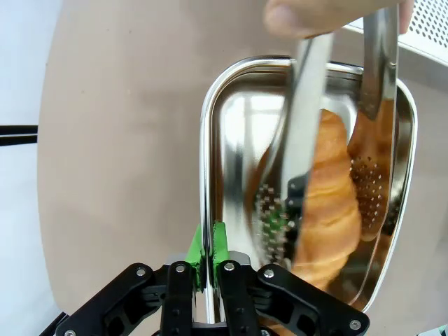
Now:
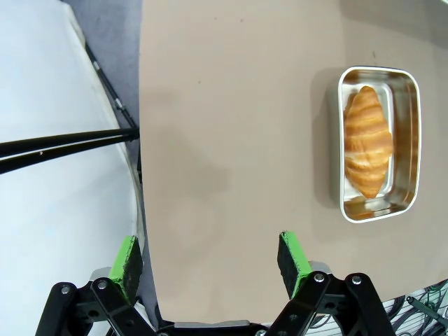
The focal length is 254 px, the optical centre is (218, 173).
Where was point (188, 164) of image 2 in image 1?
[68, 177]
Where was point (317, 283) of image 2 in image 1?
on the gripper
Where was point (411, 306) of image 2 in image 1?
out of view
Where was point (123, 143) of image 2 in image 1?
hidden
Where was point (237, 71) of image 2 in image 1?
[117, 88]
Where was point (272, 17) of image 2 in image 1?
[164, 30]
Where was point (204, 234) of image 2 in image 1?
[80, 245]
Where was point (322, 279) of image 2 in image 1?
on the gripper
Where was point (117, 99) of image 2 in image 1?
hidden
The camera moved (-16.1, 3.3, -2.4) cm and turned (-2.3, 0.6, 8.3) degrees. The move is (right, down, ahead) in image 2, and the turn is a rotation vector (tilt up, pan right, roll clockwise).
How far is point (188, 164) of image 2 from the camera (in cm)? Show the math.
Match in image 1: (68, 177)
Lens distortion: too large to triangulate
Depth by eye ≈ 31.7 cm
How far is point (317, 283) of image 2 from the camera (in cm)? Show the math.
Match in image 1: it moves with the camera, so can't triangulate
Depth by eye ≈ 9.0 cm
